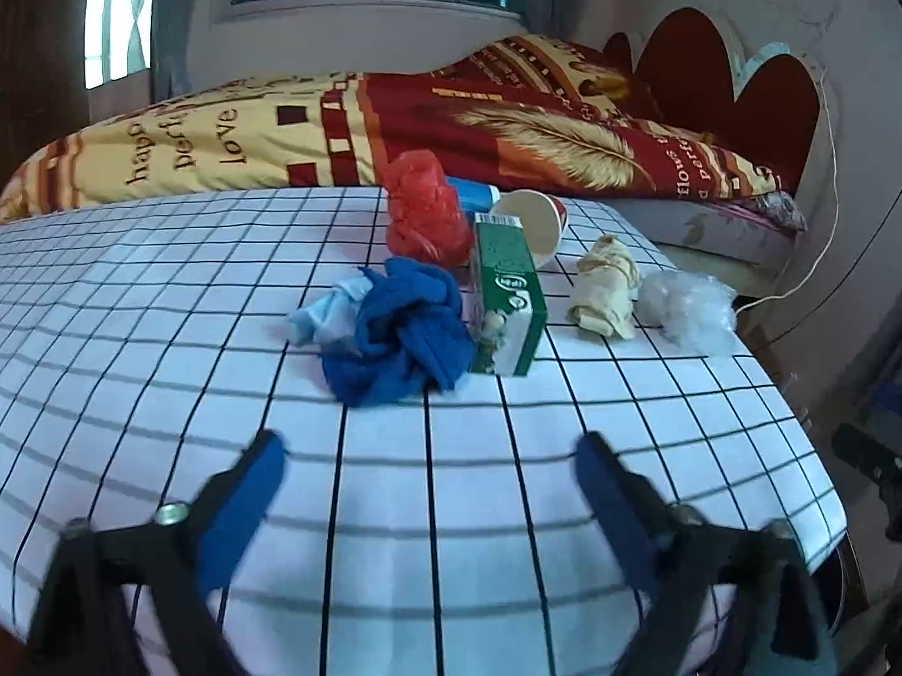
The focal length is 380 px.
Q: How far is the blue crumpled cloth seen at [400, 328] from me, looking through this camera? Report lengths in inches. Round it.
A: 8
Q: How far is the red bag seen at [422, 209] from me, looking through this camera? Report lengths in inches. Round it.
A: 11
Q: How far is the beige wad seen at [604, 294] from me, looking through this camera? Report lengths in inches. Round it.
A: 10
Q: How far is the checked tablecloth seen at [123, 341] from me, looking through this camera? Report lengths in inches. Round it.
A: 9
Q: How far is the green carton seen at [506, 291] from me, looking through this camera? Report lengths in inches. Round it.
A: 9
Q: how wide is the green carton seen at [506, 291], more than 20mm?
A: Yep
